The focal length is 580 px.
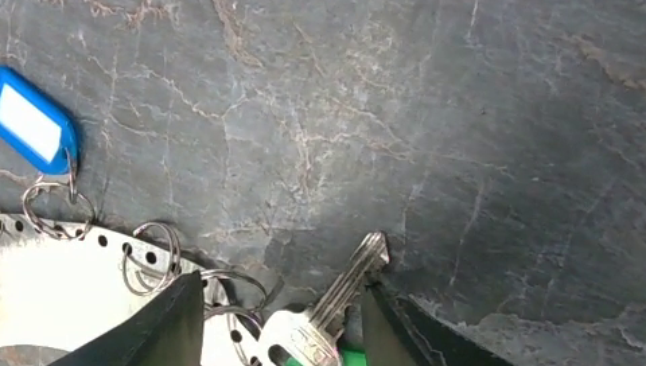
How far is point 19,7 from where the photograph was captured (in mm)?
185

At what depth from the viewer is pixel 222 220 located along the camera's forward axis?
16.9 cm

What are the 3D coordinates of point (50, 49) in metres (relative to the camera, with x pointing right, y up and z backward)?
(-0.087, 0.043, -0.183)

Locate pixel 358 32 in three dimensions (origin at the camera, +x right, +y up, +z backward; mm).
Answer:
(8, 36, -146)

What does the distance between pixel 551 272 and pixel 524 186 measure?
0.069ft

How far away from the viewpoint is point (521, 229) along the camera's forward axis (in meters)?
0.139

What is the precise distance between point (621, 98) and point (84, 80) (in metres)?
0.148

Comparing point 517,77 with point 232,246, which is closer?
point 517,77

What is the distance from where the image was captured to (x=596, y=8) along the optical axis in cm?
12.7

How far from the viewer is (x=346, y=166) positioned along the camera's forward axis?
0.499 feet

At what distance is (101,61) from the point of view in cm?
17.6

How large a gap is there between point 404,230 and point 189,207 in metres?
0.065

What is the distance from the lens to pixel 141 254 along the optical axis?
0.179 meters

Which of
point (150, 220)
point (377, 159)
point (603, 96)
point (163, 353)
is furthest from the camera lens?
point (150, 220)

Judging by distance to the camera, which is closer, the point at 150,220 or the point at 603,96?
the point at 603,96

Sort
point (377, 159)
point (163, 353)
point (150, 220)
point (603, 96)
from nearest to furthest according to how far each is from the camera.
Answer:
1. point (163, 353)
2. point (603, 96)
3. point (377, 159)
4. point (150, 220)

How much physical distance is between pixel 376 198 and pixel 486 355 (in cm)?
6.4

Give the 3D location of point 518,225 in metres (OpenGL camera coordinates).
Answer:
(0.046, -0.010, -0.139)

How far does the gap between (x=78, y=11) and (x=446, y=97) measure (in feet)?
0.374

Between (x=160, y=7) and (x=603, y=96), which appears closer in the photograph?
(x=603, y=96)

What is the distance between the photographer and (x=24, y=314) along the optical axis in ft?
0.676

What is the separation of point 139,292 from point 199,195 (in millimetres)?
40

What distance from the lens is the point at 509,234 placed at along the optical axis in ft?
0.459
